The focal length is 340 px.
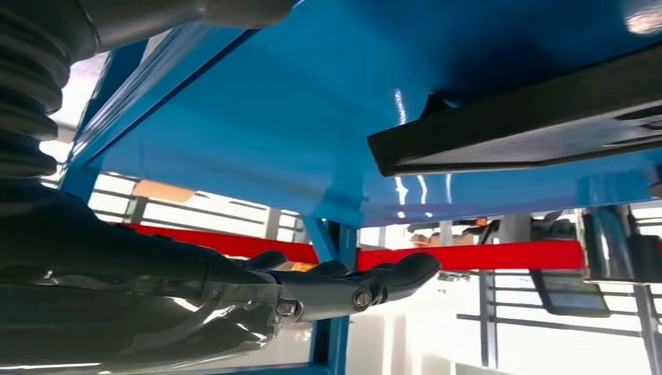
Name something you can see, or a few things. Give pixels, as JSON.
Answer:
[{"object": "blue shelf", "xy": [313, 117]}]

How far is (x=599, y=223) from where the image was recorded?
499 mm
